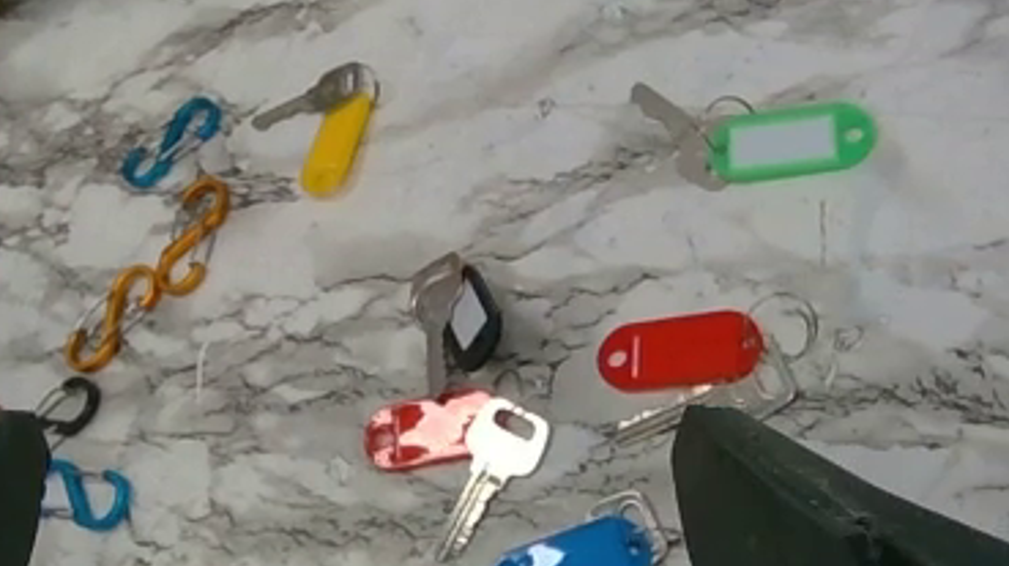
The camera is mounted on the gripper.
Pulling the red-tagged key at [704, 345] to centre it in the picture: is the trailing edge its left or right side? right
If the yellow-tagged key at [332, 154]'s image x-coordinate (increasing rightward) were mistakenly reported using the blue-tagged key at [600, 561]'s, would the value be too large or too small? too large
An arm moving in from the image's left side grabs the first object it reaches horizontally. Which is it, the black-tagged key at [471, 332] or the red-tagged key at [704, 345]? the black-tagged key
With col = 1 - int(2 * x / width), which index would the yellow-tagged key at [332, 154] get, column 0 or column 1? column 1
